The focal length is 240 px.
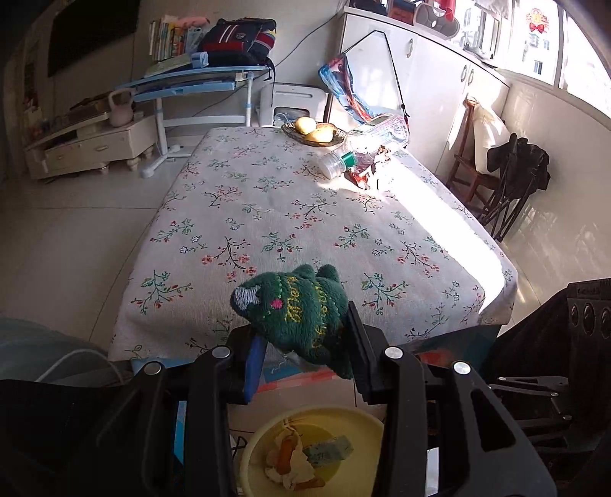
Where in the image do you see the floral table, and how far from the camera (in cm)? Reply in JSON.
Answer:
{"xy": [286, 199], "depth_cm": 29.8}

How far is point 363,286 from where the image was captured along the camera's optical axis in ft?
0.684

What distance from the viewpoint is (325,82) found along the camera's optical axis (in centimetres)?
97.9

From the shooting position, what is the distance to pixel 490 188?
1.061 metres

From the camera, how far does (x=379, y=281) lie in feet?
0.705

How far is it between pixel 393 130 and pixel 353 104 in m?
0.930

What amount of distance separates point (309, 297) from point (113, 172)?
172.8cm

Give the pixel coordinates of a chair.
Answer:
[508, 187]

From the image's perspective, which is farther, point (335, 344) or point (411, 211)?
point (411, 211)

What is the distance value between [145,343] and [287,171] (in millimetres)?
306

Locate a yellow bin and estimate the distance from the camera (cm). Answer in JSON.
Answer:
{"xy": [370, 423], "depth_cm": 25.7}

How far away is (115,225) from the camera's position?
0.814 meters

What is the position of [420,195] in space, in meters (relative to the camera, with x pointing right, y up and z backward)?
(0.201, 0.092, -0.365)

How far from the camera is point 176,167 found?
1.223m

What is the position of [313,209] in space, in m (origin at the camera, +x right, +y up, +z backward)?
(0.012, 0.048, -0.289)

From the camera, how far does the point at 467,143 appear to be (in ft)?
3.759

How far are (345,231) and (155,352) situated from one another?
0.235 m

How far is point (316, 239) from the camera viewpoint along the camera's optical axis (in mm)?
249

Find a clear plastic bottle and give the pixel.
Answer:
(363,147)

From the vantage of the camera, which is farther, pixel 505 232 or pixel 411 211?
pixel 505 232

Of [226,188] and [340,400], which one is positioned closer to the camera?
[226,188]

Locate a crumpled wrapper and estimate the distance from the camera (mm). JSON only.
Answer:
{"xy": [363, 176], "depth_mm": 323}

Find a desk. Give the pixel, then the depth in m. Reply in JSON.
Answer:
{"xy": [191, 82], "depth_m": 0.823}
